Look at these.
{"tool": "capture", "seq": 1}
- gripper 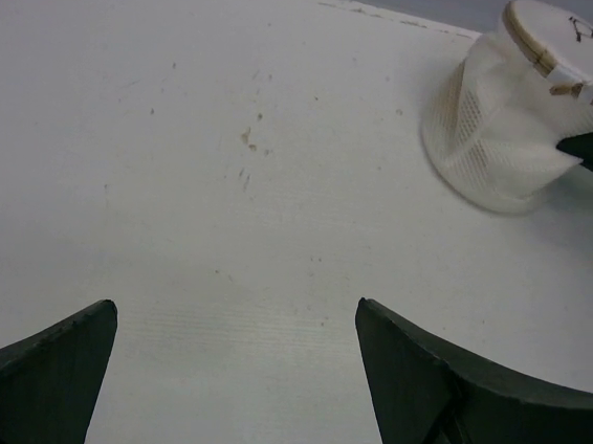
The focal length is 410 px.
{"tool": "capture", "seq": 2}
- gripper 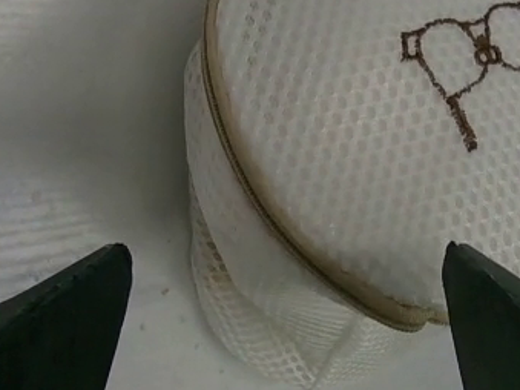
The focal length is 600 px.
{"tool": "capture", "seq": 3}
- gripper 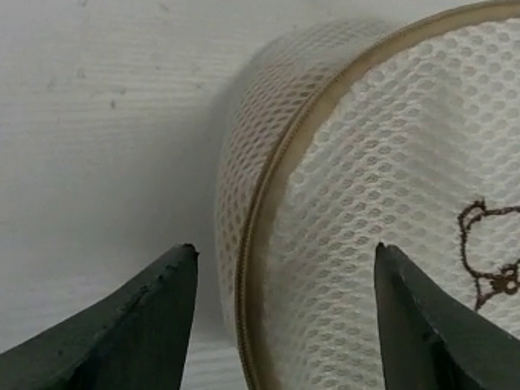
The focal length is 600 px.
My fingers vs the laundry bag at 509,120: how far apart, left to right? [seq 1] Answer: right 25cm
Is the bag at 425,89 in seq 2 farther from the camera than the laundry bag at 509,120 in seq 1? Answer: no
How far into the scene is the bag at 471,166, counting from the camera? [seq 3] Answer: around 17cm
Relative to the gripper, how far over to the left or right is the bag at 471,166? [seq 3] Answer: right 5cm
